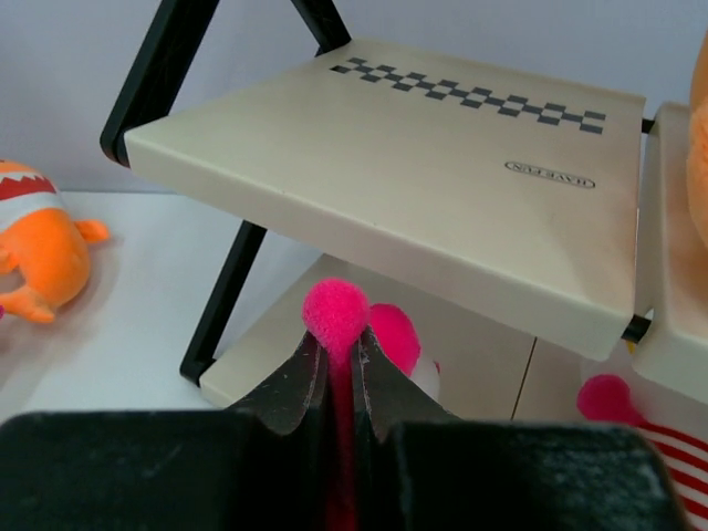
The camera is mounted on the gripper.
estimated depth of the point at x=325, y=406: 78 millimetres
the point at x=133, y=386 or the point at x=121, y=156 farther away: the point at x=133, y=386
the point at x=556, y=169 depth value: 213 millimetres
